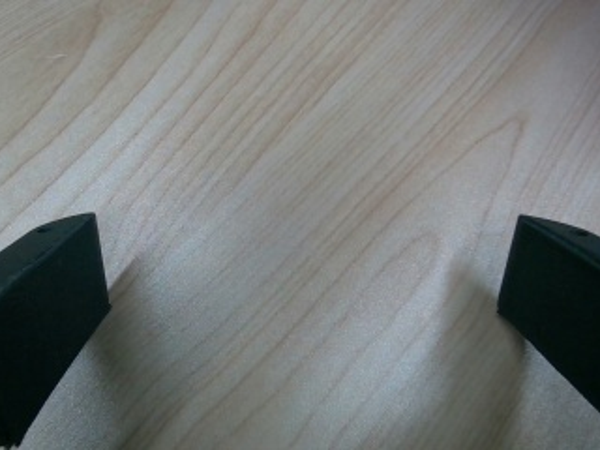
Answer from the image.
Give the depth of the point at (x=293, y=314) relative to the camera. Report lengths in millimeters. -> 96 mm, roughly.
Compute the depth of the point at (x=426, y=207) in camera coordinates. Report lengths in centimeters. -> Depth: 11.0 cm.
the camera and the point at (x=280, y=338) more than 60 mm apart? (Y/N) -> Y
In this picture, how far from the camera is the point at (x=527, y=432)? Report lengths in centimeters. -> Looks like 9.0 cm.
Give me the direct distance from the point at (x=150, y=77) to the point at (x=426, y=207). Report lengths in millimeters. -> About 89 mm, straight-line.
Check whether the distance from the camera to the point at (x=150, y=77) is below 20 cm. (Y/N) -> Y
